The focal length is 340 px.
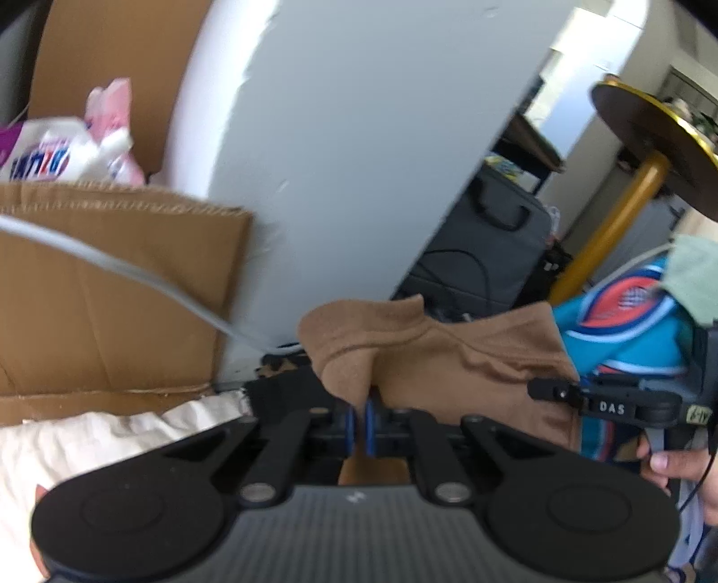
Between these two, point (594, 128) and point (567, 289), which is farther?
point (594, 128)

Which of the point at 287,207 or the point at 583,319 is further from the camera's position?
the point at 583,319

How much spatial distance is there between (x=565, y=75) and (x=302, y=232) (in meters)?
3.038

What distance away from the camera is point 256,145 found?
189 mm

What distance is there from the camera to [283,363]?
0.318 m

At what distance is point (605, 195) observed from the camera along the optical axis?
2.030 meters

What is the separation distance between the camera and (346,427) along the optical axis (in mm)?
102

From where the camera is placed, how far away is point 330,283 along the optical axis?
322mm

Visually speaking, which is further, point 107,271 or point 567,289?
point 567,289

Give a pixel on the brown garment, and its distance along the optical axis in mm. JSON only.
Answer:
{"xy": [448, 358], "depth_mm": 209}

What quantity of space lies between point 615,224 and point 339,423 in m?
0.990

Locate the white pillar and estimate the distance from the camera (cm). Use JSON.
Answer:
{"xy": [359, 134], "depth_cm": 21.6}

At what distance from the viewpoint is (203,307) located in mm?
230

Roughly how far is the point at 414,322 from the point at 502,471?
0.130 metres

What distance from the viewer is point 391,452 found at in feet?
0.311

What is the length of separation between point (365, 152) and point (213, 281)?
0.148m

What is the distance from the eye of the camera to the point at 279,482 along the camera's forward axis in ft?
0.203

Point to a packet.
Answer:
(67, 152)

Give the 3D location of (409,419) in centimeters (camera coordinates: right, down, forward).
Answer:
(1.7, 3.1, 9.9)

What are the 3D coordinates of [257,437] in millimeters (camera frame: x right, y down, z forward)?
(-27, 33, 86)
